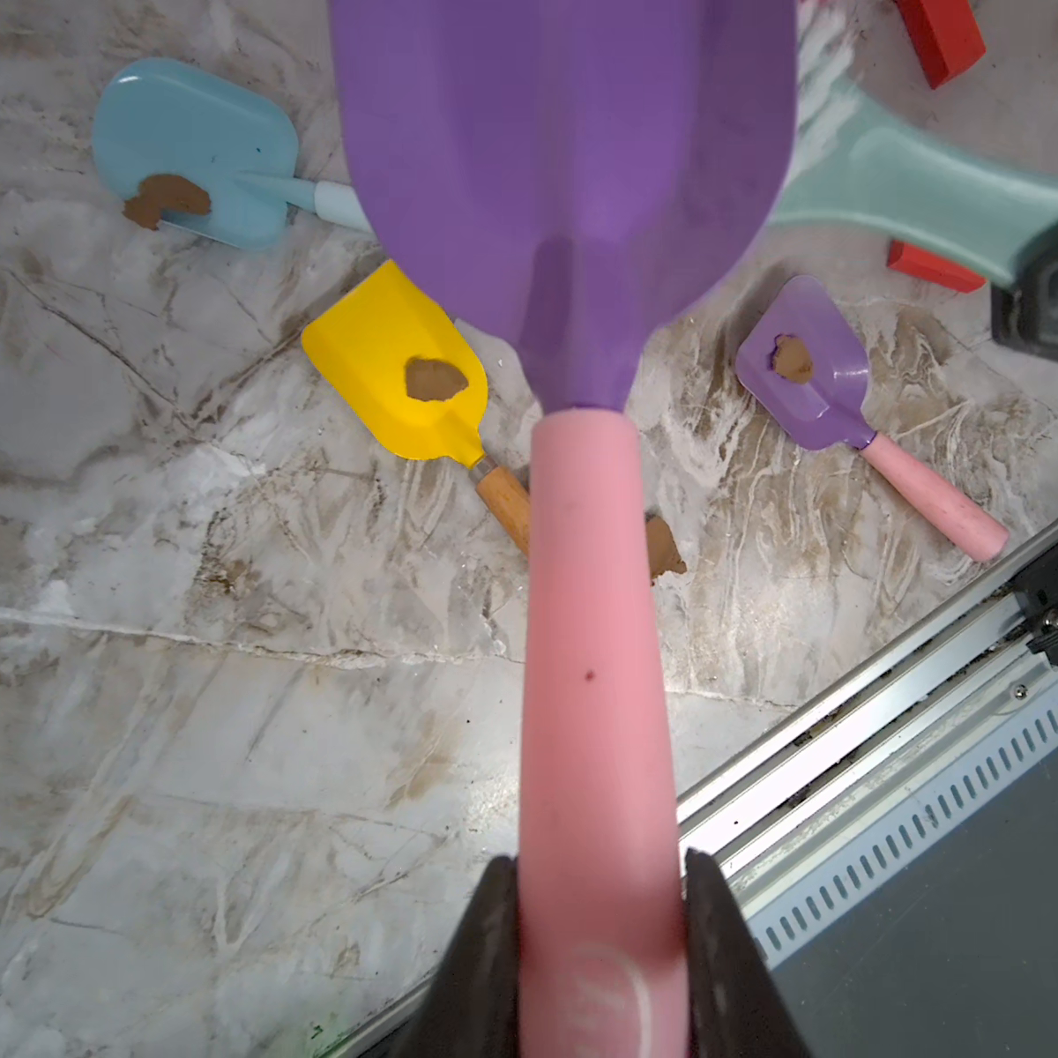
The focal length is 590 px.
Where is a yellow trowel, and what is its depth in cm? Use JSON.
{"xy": [382, 343], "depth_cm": 30.9}
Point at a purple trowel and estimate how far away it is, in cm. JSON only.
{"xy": [817, 406], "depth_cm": 36.0}
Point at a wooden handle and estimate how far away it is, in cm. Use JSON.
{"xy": [500, 487], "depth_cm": 31.8}
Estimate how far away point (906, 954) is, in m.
0.406
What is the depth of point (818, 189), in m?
0.114
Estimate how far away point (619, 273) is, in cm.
10.8
